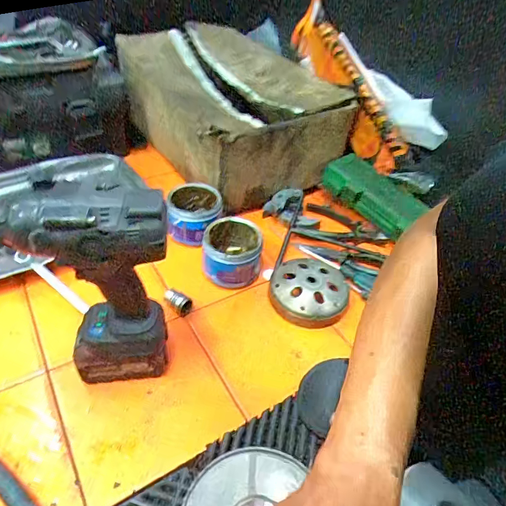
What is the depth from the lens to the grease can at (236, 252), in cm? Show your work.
Edge pixels: (232, 216), (232, 289)
Actual size parallel to the image plane ≈ 12.4 cm
Size in the image = 289 - 216 = 73 px
Focal length ≈ 390 px
Depth = focal length * actual size / size in the image = 390 * 12.4 / 73 = 66.2 cm
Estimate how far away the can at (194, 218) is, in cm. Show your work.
Edge pixels: (194, 183), (194, 246)
Actual size parallel to the image plane ≈ 12.0 cm
Size in the image = 246 - 183 = 63 px
Depth = focal length * actual size / size in the image = 390 * 12.0 / 63 = 74.3 cm
